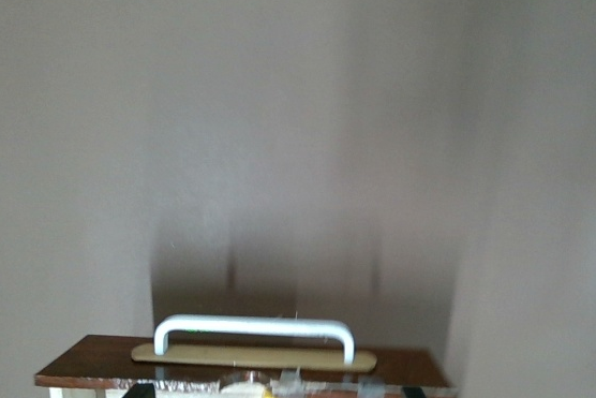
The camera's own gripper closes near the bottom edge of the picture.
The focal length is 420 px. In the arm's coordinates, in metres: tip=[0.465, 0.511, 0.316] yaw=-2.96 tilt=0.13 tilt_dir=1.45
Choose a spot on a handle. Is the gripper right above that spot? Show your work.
Handle: pixel (300, 328)
Spot straight below the gripper: (307, 230)
Offset right in the picture ≈ -0.003 m
Offset up in the picture ≈ -0.058 m
Picture right, in the arm's axes = (cos(yaw), sin(yaw)) = (cos(-2.96), sin(-2.96)) = (-0.984, -0.181)
Picture up, in the arm's axes = (-sin(yaw), cos(yaw)) = (0.181, -0.984)
Move = offset right * picture right + offset up * picture up = -0.003 * (-0.984, -0.181) + (-0.058) * (0.181, -0.984) = (-0.008, 0.058) m
Goal = tip + move = (0.465, 0.511) + (-0.008, 0.058) = (0.457, 0.569) m
Distance to move = sqrt((-0.008)^2 + 0.058^2) = 0.059 m
Lined up (within 0.02 m)? 0.059 >= 0.02, so no
